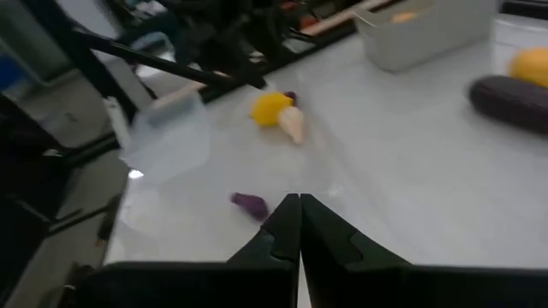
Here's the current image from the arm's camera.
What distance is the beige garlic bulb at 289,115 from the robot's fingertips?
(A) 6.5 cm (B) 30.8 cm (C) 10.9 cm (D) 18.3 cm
(B)
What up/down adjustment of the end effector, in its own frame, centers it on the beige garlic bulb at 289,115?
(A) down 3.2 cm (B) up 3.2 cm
(A)
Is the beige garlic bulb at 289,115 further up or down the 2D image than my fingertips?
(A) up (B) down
(A)
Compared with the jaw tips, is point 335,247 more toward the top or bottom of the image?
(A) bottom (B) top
(A)
